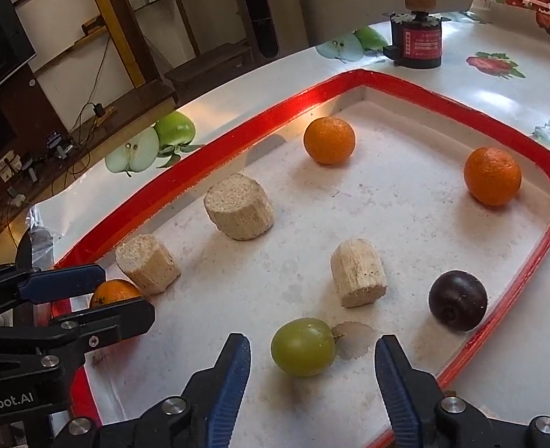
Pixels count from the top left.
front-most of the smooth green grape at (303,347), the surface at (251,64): The smooth green grape at (303,347)
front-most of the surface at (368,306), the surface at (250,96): The surface at (368,306)
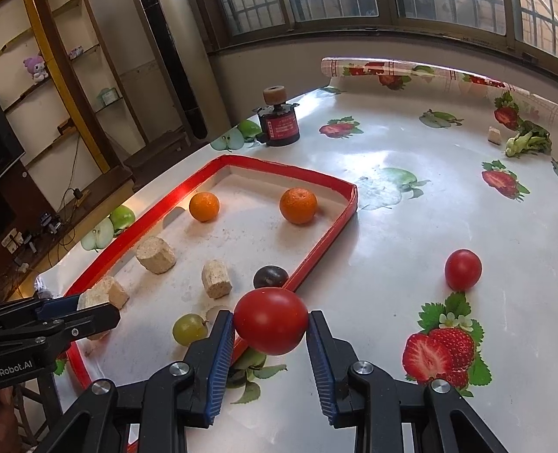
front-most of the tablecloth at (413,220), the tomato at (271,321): The tomato
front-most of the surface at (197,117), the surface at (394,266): The surface at (394,266)
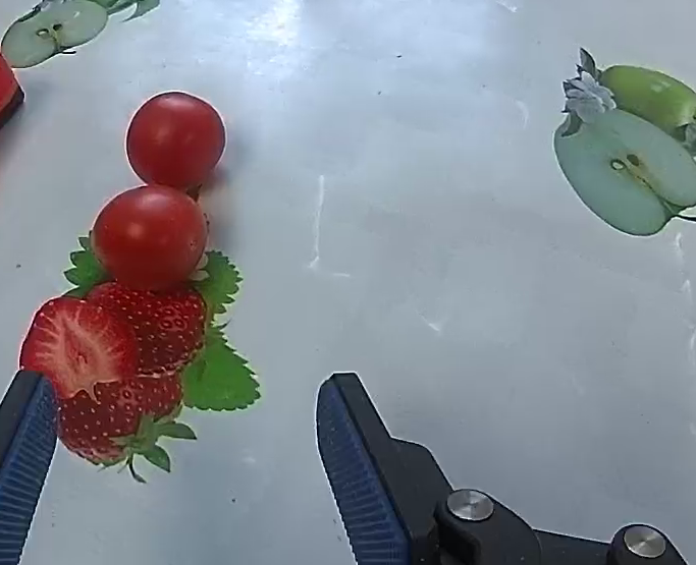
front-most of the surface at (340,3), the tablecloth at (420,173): The tablecloth at (420,173)
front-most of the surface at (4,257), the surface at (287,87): The surface at (4,257)
